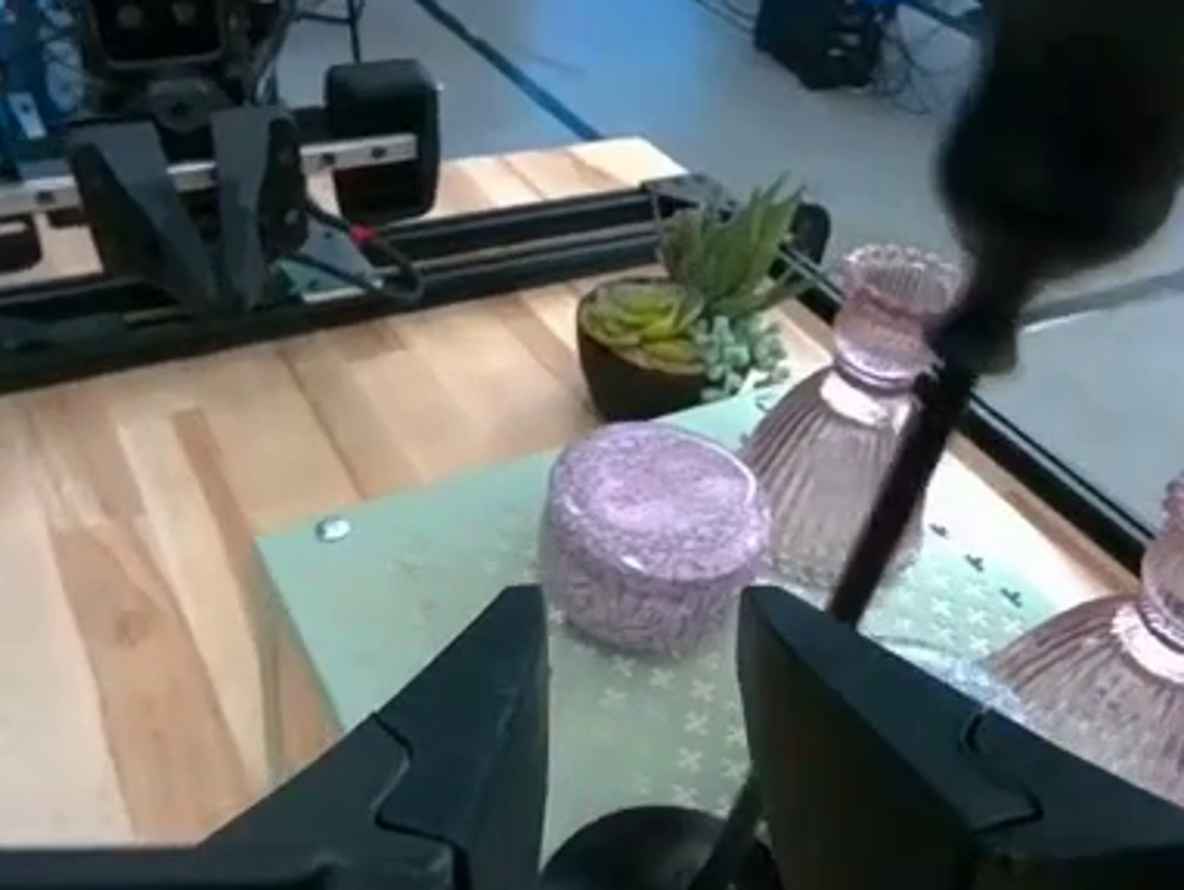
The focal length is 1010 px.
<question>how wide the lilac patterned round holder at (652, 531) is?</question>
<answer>~5.8 cm</answer>
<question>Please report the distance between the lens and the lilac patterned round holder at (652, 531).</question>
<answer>~26.5 cm</answer>
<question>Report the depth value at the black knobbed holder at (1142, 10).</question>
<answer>~10.1 cm</answer>
